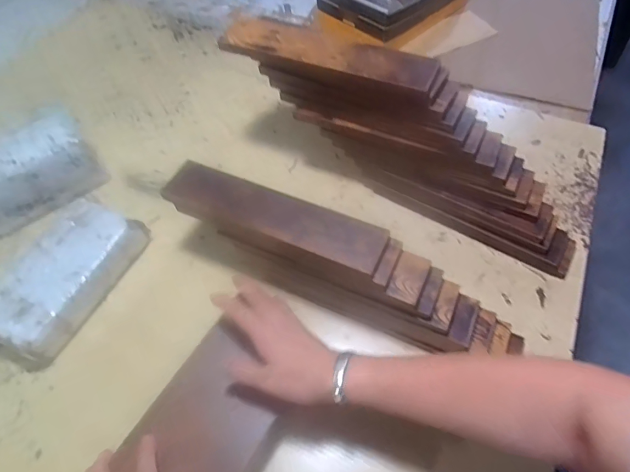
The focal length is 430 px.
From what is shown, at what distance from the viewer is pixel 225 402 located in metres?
0.503

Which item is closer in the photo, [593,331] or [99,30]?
[99,30]

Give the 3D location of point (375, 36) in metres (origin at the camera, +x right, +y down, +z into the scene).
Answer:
(0.129, -0.424, 0.881)

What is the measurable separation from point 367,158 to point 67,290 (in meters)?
0.440

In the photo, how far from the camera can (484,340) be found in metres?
0.503

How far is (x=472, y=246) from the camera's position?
627 mm

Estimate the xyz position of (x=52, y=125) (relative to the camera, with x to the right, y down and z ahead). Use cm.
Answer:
(-40.3, -17.2, 66.8)

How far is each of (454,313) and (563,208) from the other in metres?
0.310

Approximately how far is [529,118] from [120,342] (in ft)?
2.519

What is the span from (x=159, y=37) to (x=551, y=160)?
85.6cm

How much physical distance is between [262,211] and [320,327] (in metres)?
0.179

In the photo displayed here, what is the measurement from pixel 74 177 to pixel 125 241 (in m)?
0.175

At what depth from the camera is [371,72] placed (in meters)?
0.496

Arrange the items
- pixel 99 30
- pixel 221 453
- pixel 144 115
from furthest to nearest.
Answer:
pixel 99 30
pixel 144 115
pixel 221 453

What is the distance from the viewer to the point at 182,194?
52.5 cm

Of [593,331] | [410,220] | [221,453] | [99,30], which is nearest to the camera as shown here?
[221,453]

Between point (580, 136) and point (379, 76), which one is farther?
point (580, 136)

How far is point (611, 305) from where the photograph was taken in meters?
1.598

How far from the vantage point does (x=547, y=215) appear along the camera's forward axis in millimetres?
576

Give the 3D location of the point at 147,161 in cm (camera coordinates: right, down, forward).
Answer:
(-29.3, -13.2, 75.6)

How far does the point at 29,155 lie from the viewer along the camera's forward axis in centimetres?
63.5

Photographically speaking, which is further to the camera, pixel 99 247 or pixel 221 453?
pixel 99 247

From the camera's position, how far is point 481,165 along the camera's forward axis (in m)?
0.527
